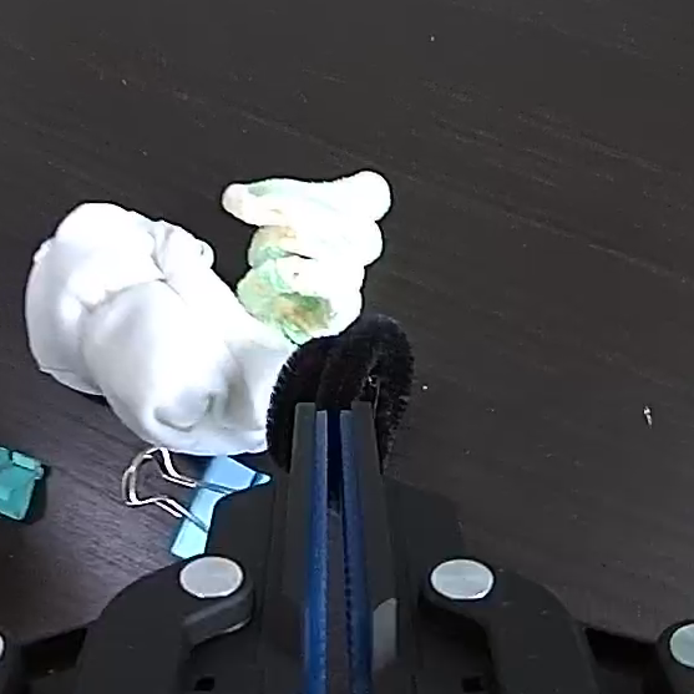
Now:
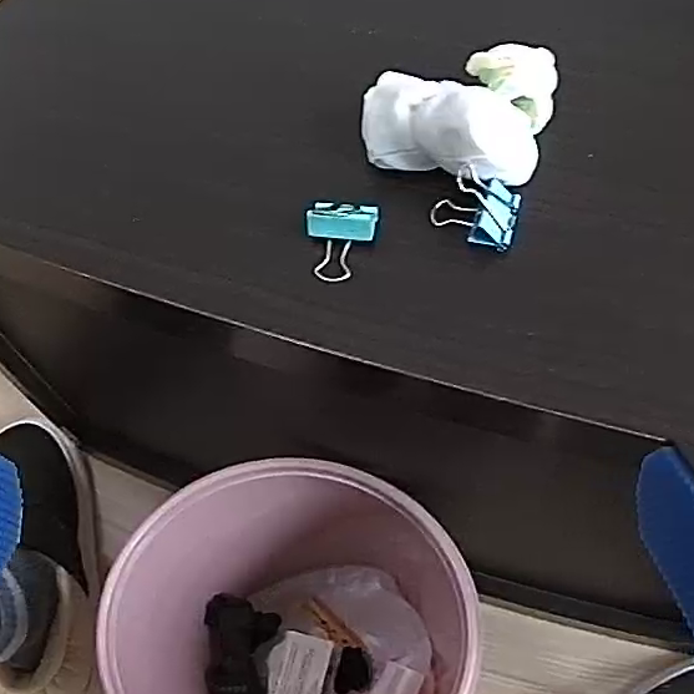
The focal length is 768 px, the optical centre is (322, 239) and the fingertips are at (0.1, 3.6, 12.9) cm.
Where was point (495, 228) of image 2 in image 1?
[192, 541]
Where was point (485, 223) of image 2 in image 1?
[184, 529]
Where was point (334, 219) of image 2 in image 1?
out of view
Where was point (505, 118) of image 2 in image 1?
[231, 351]
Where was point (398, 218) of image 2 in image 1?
[80, 473]
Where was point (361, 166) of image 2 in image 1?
[35, 370]
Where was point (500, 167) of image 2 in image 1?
[216, 433]
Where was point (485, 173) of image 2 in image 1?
[186, 446]
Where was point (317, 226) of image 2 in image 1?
out of view
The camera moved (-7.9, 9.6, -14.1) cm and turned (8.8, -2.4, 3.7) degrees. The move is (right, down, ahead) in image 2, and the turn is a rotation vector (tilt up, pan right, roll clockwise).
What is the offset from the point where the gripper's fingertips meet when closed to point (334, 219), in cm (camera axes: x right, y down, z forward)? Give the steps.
In image 1: out of view, so can't triangulate
Depth ≈ 29.8 cm
Right of the camera = (x - centre x) × depth / focal length = (334 - 322) × 29.8 / 768 = 0.5 cm
Down from the camera = (y - centre y) × depth / focal length = (219 - 239) × 29.8 / 768 = -0.8 cm
Offset = (right, down, depth) - fingertips = (0.5, -0.8, 29.8) - (0.1, 3.6, 12.9) = (0.4, -4.4, 16.9) cm
If I closed now, would that point be between the fingertips? no
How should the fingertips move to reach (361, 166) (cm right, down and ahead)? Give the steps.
In image 1: (35, 370)
Lens distortion: large, but it has little effect on this depth
Without the rotation = (35, 370) rotated by (-8.8, 2.4, -3.7) degrees = (73, 511)
Parallax in y = 511 - 166 = 345 px
Pixels from centre = 511 - 239 = 272 px
Depth = (focal length × move down - pixels from centre × move ahead) / parallax = (768 × 9.6 - 272 × (-14.1)) / 345 = (7372.8 - (-3835.2)) / 345 = 11208 / 345 = 32.5 cm
Right of the camera = (x - centre x) × depth / focal length = (361 - 322) × 32.5 / 768 = 1.7 cm
Down from the camera = (y - centre y) × depth / focal length = (166 - 239) × 32.5 / 768 = -3.1 cm
Offset = (right, down, depth) - fingertips = (1.7, -3.1, 32.5) - (0.1, 3.6, 12.9) = (1.6, -6.7, 19.6) cm
If I closed now, would that point be between the fingertips? no
